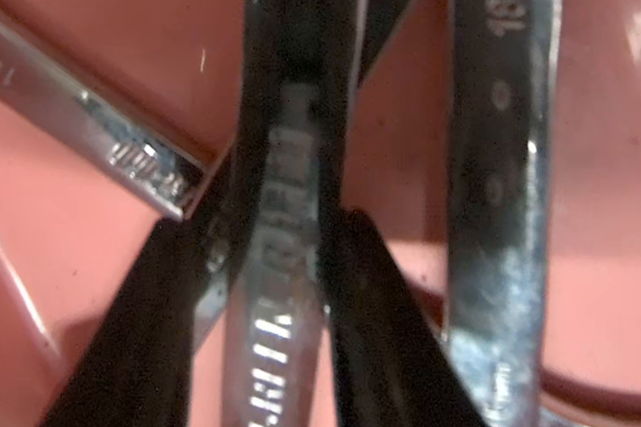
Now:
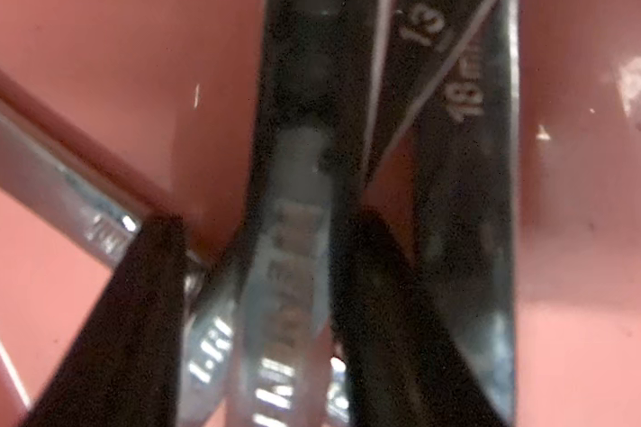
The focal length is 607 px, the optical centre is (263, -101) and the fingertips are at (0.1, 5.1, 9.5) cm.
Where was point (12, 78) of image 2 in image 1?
[30, 1]
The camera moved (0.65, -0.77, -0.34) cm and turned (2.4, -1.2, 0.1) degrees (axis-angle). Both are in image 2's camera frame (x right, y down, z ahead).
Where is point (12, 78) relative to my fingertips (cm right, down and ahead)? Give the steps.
Match in image 1: (30, 1)
Lens distortion: small, but non-square pixels can throw off triangulation
Estimated depth ≈ 9.8 cm
Right of the camera ≈ -4.1 cm
Down from the camera ≈ 2.7 cm
Offset = (right, down, depth) - fingertips = (-4.1, 2.7, 9.8) - (0.1, 5.1, 9.5) = (-4.2, -2.4, 0.3) cm
Between the fingers? no
